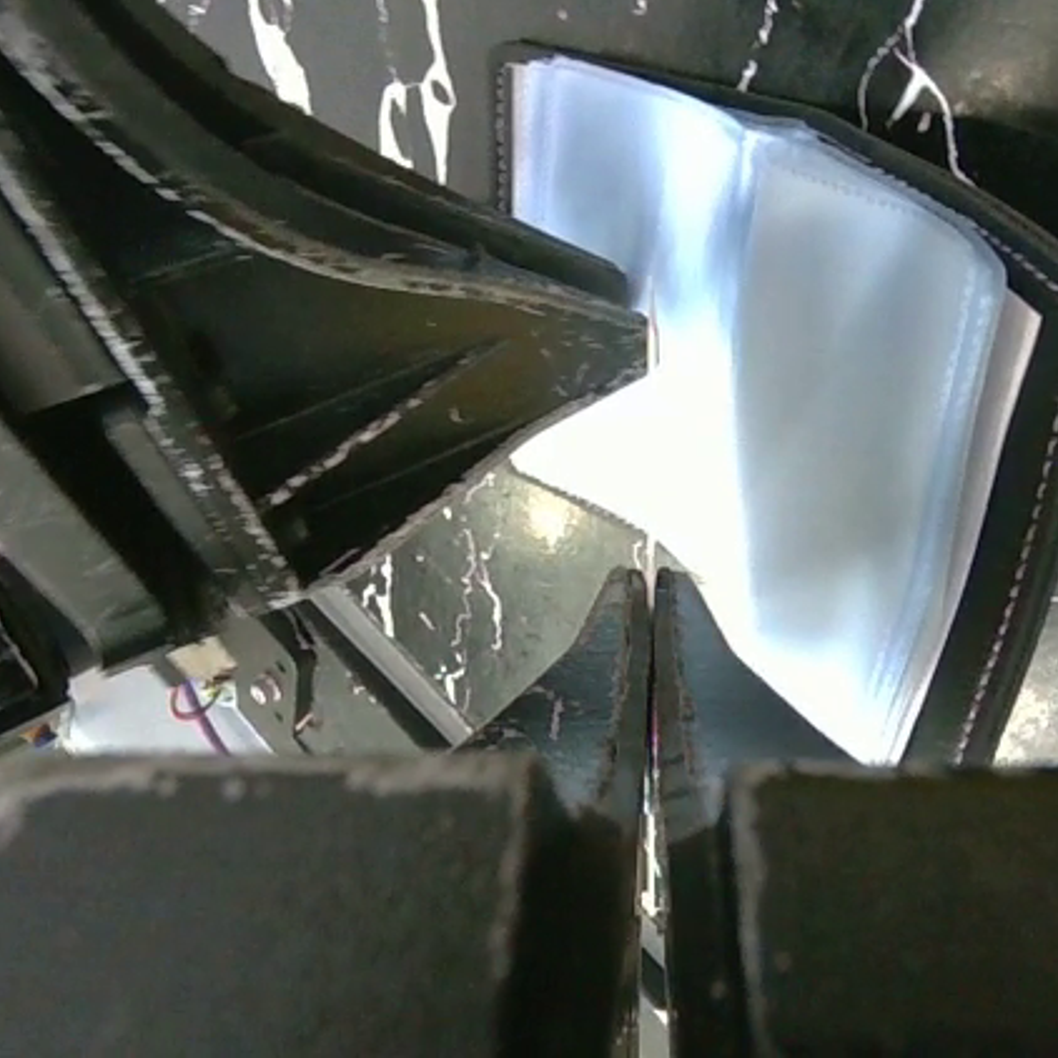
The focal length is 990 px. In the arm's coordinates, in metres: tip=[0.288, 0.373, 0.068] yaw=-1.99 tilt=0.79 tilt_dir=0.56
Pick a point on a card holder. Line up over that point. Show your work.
Card holder: at (858, 404)
Where the gripper would land: (780, 510)
Offset right in the image ≈ 0.015 m
Offset up in the image ≈ 0.025 m
Image right, in the arm's axes = (cos(yaw), sin(yaw)) = (cos(-1.99), sin(-1.99)) = (-0.407, -0.913)
Image up, in the arm's axes = (-sin(yaw), cos(yaw)) = (0.913, -0.407)
Move = offset right · image right + offset up · image up = 0.015 · (-0.407, -0.913) + 0.025 · (0.913, -0.407) = (0.017, -0.024) m
New position = tip + move = (0.288, 0.373) + (0.017, -0.024) = (0.305, 0.349) m
Length of the move = √(0.017² + (-0.024)²) = 0.029 m
Lined up already (within 0.02 m)? 0.029 ≥ 0.02, so no
